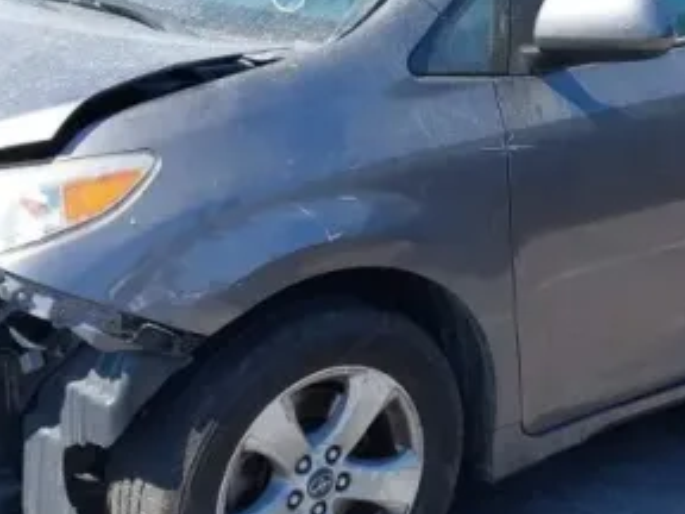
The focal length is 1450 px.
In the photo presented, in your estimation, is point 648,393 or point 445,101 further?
point 648,393

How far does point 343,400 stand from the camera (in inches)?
120

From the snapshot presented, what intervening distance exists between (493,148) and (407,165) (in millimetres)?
230

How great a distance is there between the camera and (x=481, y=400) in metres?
3.28

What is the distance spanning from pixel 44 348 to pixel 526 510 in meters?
1.48

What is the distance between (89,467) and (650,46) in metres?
1.45

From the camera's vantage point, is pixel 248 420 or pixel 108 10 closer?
pixel 248 420

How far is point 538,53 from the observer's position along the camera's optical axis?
3161 mm

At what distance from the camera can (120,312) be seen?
8.78 ft

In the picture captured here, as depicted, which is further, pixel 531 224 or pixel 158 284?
pixel 531 224

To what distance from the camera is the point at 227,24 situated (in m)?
3.22

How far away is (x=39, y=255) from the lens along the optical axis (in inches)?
105

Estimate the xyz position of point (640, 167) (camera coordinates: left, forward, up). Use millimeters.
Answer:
(-699, 3346, 208)

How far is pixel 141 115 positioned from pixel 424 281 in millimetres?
718

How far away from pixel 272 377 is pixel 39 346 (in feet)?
1.47

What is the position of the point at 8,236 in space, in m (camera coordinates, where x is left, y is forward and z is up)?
(0.60, 2.69, 0.04)

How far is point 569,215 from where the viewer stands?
3241 mm

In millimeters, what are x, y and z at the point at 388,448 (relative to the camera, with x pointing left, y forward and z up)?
(-103, 3181, -413)

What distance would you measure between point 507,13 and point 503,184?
0.38 meters

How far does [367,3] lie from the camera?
3.09m

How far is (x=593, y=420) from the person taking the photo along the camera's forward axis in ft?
11.5
